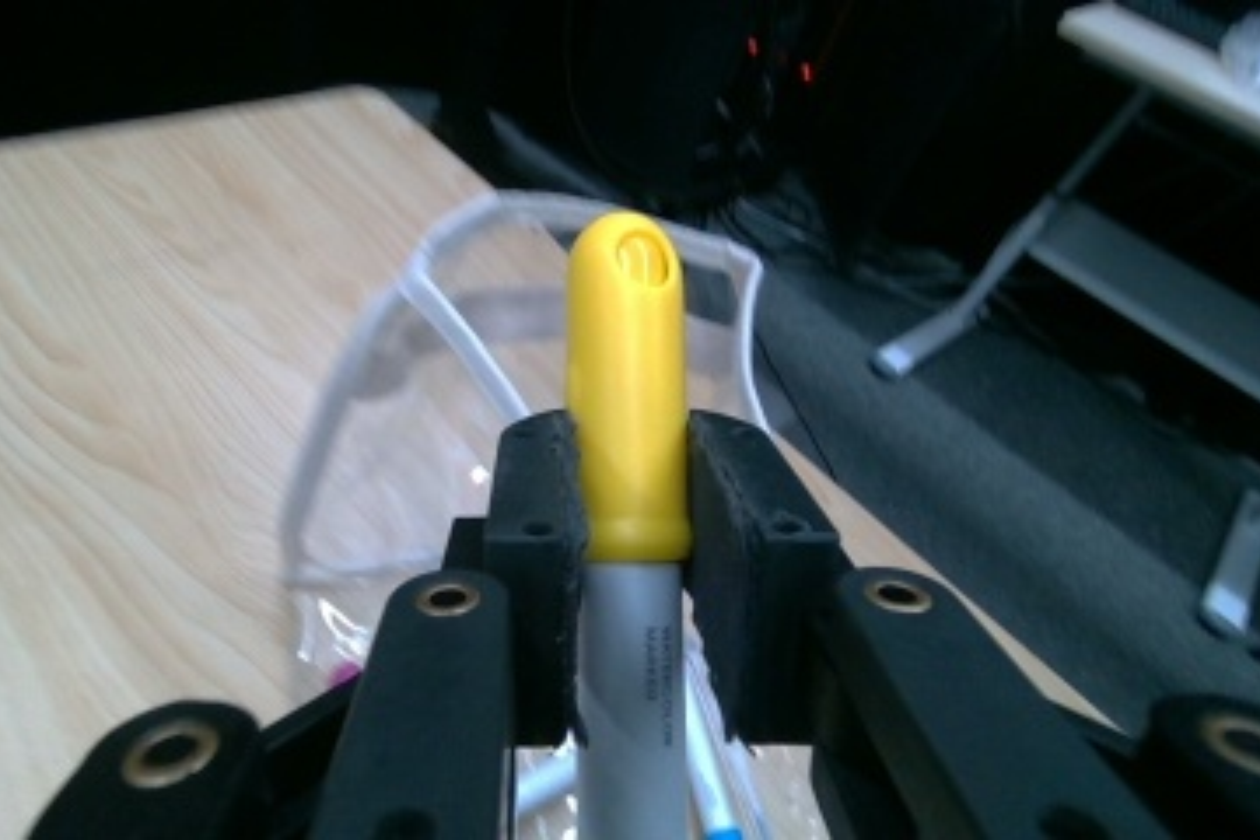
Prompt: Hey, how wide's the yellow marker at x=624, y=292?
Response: 1.7 centimeters

